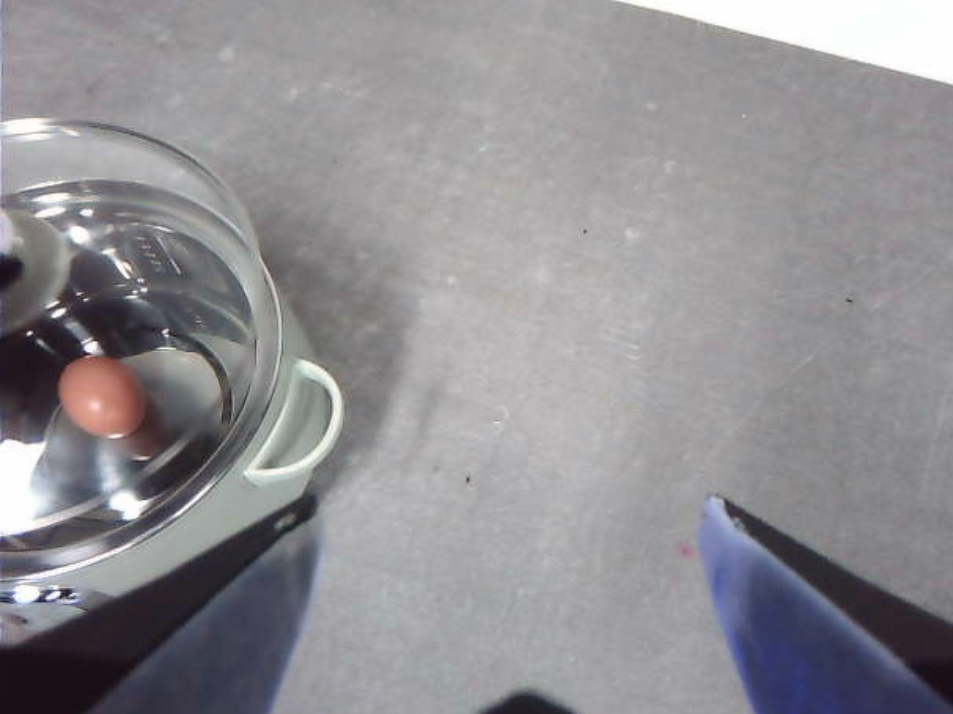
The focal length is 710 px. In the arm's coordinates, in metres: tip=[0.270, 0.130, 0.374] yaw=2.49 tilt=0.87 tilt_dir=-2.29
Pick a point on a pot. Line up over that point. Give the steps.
Pot: at (268, 456)
Where the gripper would land: (461, 686)
Offset right in the picture ≈ -0.111 m
Offset up in the picture ≈ 0.101 m
Picture right, in the arm's axes = (cos(yaw), sin(yaw)) = (cos(2.49), sin(2.49)) = (-0.795, 0.606)
Picture up, in the arm's axes = (-sin(yaw), cos(yaw)) = (-0.606, -0.795)
Move = offset right · picture right + offset up · picture up = -0.111 · (-0.795, 0.606) + 0.101 · (-0.606, -0.795) = (0.027, -0.148) m
Target = tip + move = (0.270, 0.130) + (0.027, -0.148) = (0.297, -0.018) m
Distance to move = √(0.027² + (-0.148)²) = 0.150 m
Lined up before moving (within 0.02 m)? 0.150 ≥ 0.02, so no
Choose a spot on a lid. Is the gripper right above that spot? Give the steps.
Lid: at (142, 315)
Where the gripper would land: (461, 686)
Offset right in the picture ≈ -0.228 m
Offset up in the picture ≈ 0.225 m
Picture right, in the arm's axes = (cos(yaw), sin(yaw)) = (cos(2.49), sin(2.49)) = (-0.795, 0.606)
Picture up, in the arm's axes = (-sin(yaw), cos(yaw)) = (-0.606, -0.795)
Move = offset right · picture right + offset up · picture up = -0.228 · (-0.795, 0.606) + 0.225 · (-0.606, -0.795) = (0.045, -0.317) m
Target = tip + move = (0.270, 0.130) + (0.045, -0.317) = (0.315, -0.187) m
Distance to move = √(0.045² + (-0.317)²) = 0.320 m
Lined up (within 0.02 m)? 0.320 ≥ 0.02, so no
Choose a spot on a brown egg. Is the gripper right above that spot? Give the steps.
Brown egg: at (103, 395)
Where the gripper would land: (461, 686)
Offset right in the picture ≈ -0.217 m
Offset up in the picture ≈ 0.144 m
Picture right, in the arm's axes = (cos(yaw), sin(yaw)) = (cos(2.49), sin(2.49)) = (-0.795, 0.606)
Picture up, in the arm's axes = (-sin(yaw), cos(yaw)) = (-0.606, -0.795)
Move = offset right · picture right + offset up · picture up = -0.217 · (-0.795, 0.606) + 0.144 · (-0.606, -0.795) = (0.085, -0.246) m
Target = tip + move = (0.270, 0.130) + (0.085, -0.246) = (0.355, -0.116) m
Distance to move = √(0.085² + (-0.246)²) = 0.260 m
Lined up (within 0.02 m)? 0.260 ≥ 0.02, so no
